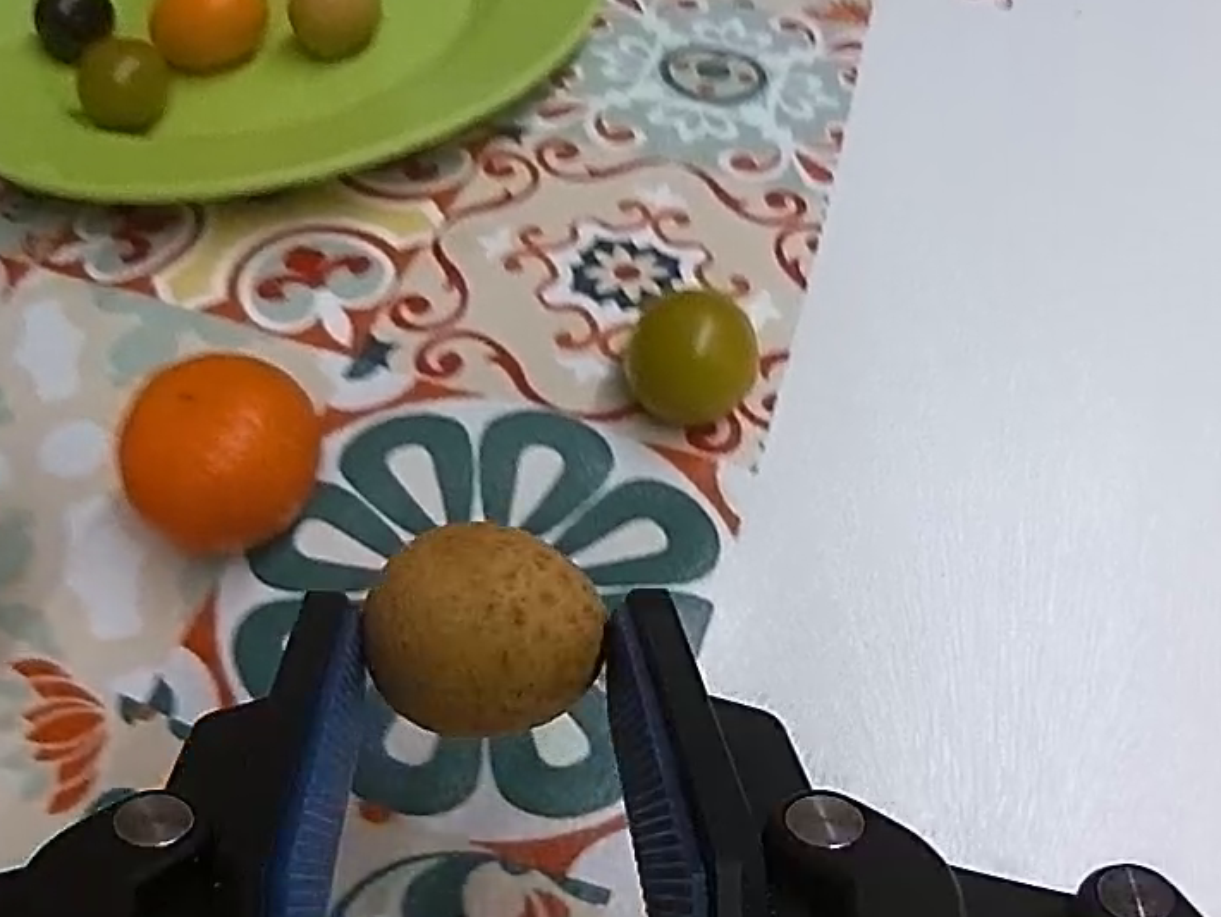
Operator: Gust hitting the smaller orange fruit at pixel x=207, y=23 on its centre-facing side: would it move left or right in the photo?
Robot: left
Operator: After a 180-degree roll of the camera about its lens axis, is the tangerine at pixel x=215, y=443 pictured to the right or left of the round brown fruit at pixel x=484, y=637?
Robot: right
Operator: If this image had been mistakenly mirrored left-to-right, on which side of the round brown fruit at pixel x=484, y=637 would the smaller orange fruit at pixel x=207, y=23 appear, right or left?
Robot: right
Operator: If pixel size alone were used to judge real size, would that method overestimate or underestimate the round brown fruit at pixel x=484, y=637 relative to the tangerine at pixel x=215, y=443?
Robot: overestimate
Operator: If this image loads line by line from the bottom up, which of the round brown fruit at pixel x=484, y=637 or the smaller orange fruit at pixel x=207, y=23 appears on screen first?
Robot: the round brown fruit
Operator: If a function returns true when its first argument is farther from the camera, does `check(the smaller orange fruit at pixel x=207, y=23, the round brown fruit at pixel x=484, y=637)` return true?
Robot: yes
